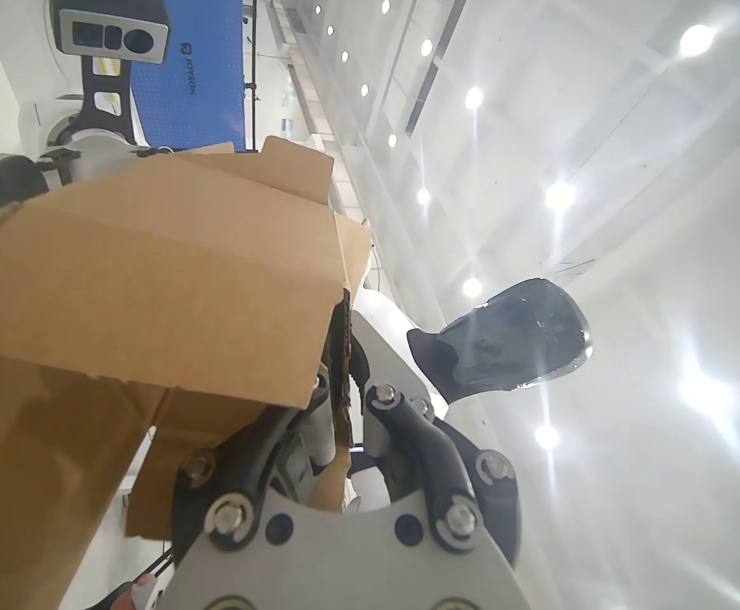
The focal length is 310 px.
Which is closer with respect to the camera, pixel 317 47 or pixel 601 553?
pixel 601 553

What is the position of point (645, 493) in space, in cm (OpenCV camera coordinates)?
(286.4, 194.7, 301.7)

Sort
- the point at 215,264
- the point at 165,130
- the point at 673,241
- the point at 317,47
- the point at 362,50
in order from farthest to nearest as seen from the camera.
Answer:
the point at 317,47, the point at 362,50, the point at 673,241, the point at 165,130, the point at 215,264

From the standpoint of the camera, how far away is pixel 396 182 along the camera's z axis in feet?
18.660

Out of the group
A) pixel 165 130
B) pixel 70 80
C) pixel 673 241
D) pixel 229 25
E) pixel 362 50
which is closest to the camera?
pixel 70 80

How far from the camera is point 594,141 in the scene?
3.469 meters

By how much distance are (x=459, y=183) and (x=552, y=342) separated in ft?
15.773

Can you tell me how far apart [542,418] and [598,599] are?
2.132 metres

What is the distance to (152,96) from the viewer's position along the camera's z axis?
8.163ft

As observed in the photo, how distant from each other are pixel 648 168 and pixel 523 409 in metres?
3.079

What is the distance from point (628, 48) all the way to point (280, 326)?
16.067 ft

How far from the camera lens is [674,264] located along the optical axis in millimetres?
3097

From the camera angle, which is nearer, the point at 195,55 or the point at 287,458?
the point at 287,458

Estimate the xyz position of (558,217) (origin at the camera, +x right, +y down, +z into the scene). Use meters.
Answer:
(2.309, -1.067, 3.828)

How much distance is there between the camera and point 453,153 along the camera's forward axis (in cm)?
476.4

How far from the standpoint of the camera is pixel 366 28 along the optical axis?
5.527 m

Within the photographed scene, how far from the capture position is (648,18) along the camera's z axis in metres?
2.855

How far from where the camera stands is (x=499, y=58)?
4.074 m

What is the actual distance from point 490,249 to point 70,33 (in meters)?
4.732

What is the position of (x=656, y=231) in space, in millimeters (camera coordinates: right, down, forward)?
(3003, -777, 3216)

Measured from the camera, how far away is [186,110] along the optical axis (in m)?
2.654

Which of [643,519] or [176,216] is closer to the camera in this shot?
[176,216]

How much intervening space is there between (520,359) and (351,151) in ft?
22.189
